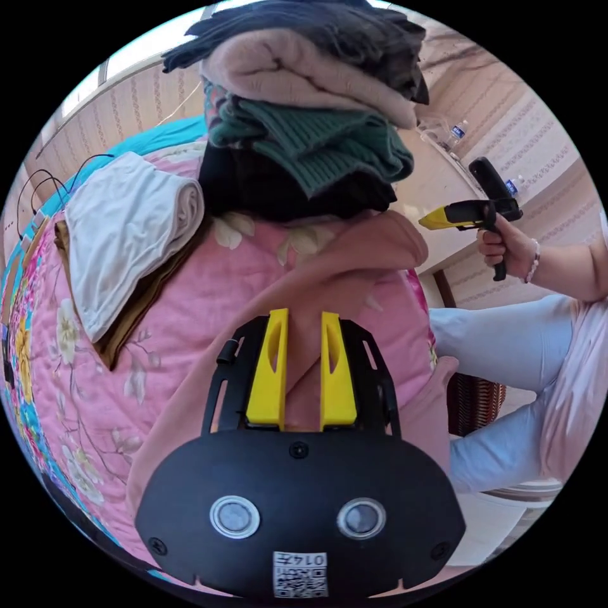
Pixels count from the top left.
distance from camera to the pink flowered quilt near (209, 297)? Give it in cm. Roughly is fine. I'd estimate 18cm.
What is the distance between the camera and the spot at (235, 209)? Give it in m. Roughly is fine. The camera is 0.21m from the spot at (235, 209).
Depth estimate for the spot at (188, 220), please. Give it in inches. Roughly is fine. Estimated at 7in.
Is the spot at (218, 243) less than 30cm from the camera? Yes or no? yes
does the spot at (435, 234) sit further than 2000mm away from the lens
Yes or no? no
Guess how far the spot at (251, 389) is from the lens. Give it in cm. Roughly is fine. Looks like 7cm.
